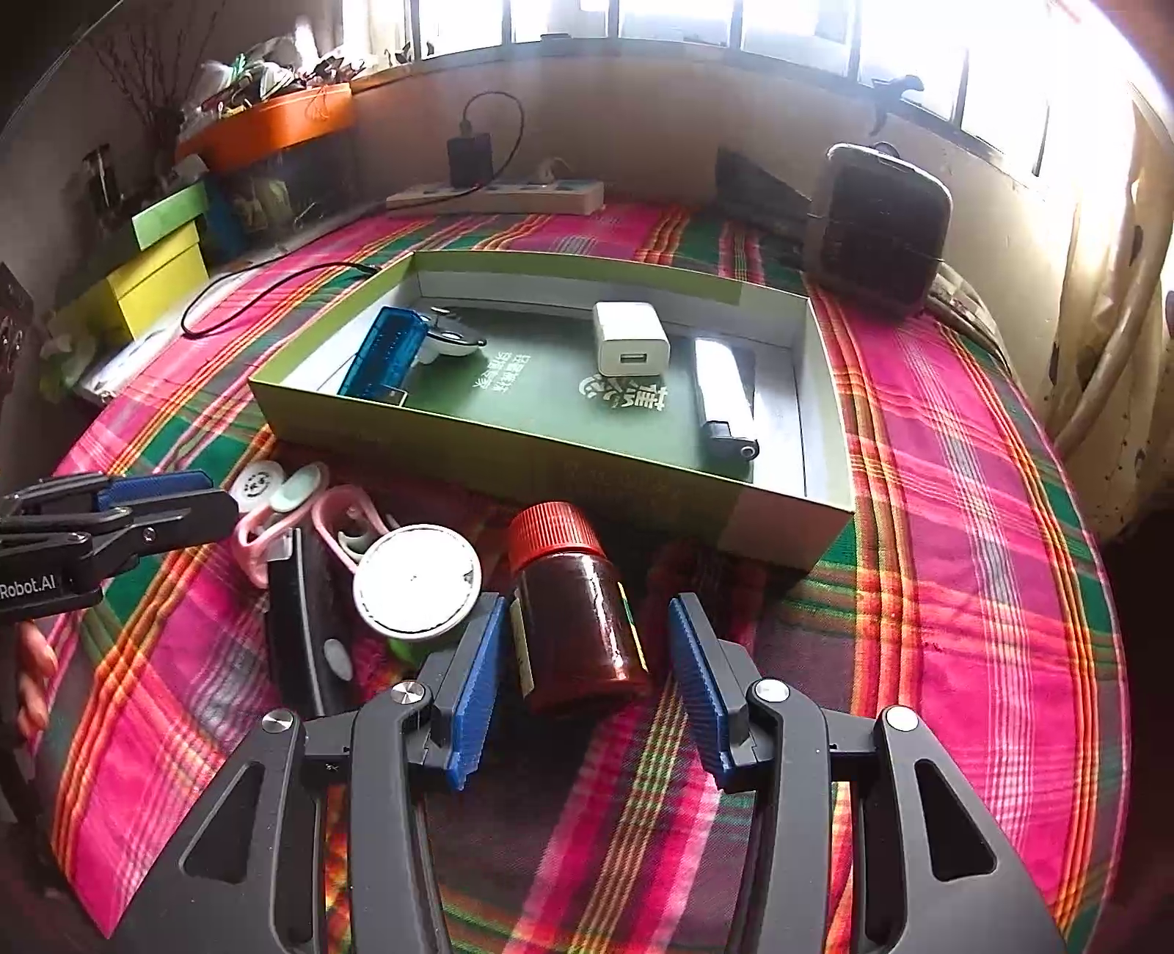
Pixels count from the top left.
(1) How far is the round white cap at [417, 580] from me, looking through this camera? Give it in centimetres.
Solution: 10.7 centimetres
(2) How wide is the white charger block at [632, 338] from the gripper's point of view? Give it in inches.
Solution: 1.3 inches
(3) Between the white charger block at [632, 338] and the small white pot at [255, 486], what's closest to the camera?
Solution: The small white pot
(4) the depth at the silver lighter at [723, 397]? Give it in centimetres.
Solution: 18.3 centimetres
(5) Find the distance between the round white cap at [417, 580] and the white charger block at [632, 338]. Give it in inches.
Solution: 5.5 inches
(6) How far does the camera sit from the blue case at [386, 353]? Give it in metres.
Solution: 0.178 metres
